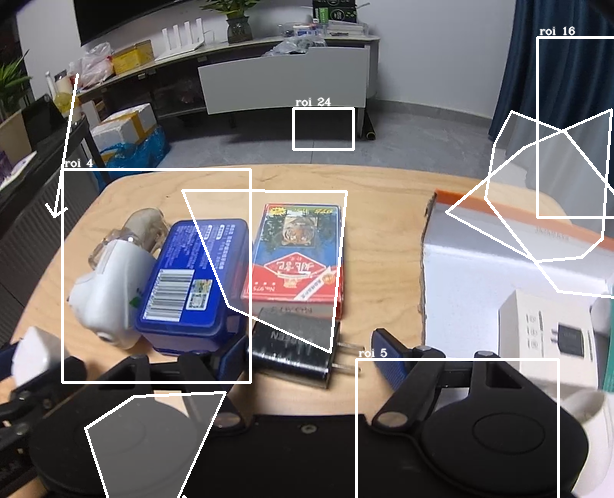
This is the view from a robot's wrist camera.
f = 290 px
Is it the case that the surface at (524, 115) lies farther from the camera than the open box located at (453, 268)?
Yes.
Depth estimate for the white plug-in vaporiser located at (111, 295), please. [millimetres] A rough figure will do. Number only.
130
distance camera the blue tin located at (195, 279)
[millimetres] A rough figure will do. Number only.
150
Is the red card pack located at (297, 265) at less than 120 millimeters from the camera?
No.
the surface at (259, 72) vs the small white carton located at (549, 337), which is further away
surface at (259, 72)
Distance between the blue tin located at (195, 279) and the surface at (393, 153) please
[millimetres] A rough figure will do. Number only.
1044
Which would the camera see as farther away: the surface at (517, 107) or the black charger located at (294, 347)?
surface at (517, 107)
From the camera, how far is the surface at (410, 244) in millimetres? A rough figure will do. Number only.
203
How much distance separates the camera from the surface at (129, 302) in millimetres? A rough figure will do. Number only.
137
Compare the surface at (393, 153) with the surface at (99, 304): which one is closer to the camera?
surface at (99, 304)
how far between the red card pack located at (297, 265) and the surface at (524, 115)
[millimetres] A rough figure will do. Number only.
1305
